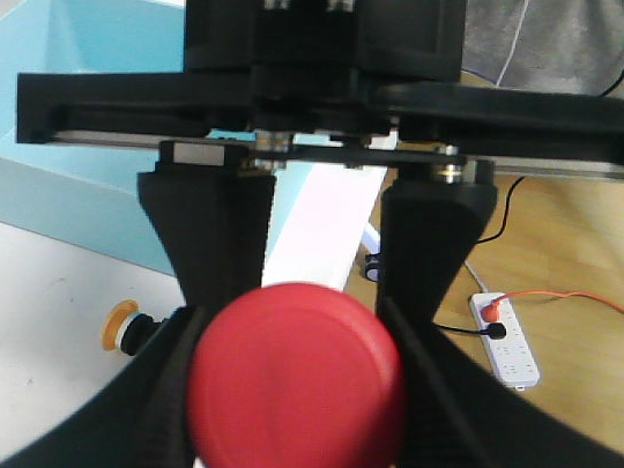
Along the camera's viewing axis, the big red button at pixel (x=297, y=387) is 4 inches out.
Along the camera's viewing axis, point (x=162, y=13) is 22 inches out.
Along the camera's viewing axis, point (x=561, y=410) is 52 inches out.
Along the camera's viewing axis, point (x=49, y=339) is 16 inches out.
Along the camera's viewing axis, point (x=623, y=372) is 55 inches out.
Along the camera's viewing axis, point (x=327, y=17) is 4 inches out.
